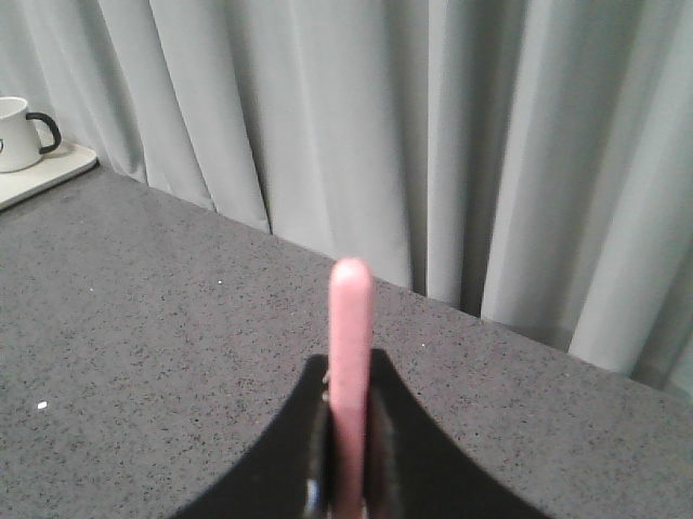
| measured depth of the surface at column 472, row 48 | 40.5 cm |
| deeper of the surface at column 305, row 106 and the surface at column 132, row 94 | The surface at column 132, row 94 |
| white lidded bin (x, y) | Can't see any white lidded bin |
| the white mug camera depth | 78.9 cm |
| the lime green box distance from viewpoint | Not in the image |
